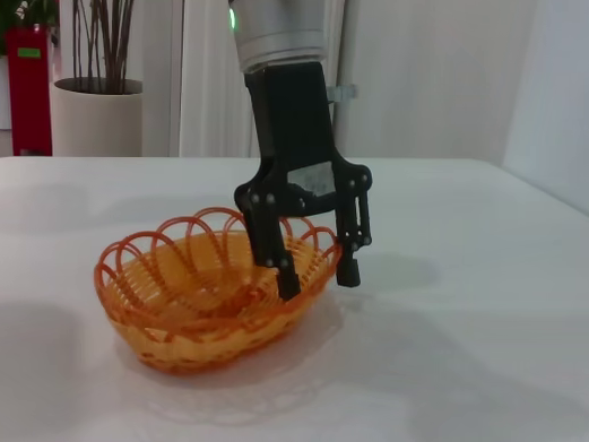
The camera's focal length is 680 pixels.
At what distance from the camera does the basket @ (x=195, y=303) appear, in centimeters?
roughly 45.7 cm
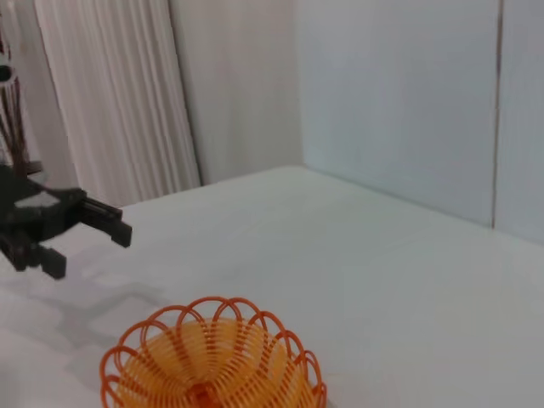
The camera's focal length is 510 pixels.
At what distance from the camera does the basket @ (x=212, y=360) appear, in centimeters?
roughly 38.2 cm
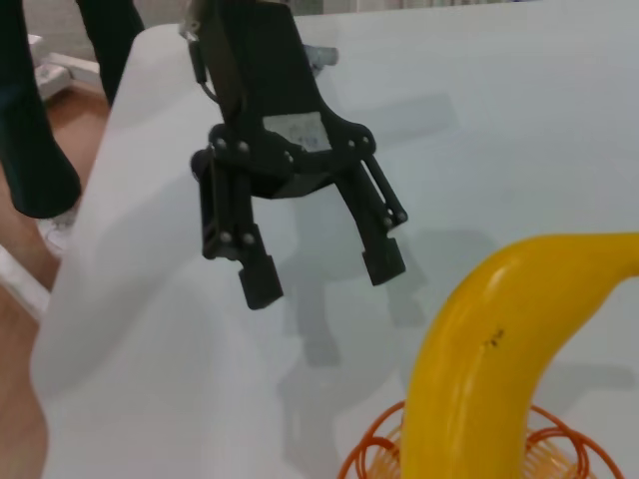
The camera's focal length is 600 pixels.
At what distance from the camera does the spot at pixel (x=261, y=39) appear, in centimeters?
roughly 27.2 cm
